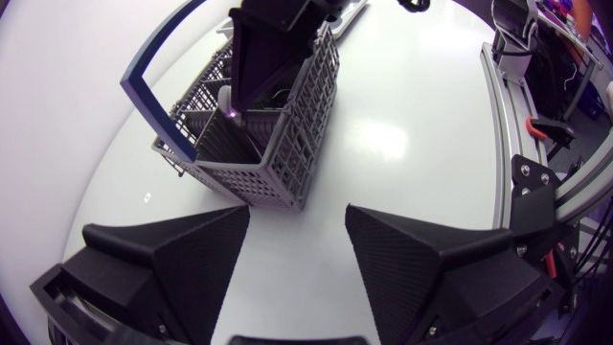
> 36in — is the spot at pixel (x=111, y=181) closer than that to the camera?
yes
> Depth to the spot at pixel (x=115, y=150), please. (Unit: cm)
46.0cm from the camera.
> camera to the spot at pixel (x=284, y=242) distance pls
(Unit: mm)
Somewhere near 231mm.
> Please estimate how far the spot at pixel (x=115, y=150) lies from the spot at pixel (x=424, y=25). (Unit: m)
I get 0.879m.
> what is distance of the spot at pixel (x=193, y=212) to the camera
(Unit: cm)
Maybe 28.4cm.
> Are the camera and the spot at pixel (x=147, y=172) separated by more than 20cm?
yes
